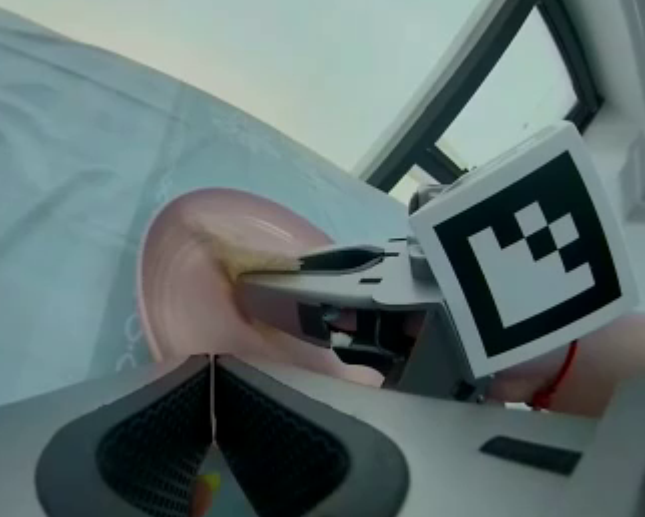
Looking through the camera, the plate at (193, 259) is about 0.211m away.
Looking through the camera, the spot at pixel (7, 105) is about 0.153m away.
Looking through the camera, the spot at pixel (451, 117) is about 1.078m away.
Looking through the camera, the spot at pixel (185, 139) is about 0.324m away.
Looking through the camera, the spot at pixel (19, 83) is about 0.175m away.
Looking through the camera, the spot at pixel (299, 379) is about 0.091m away.
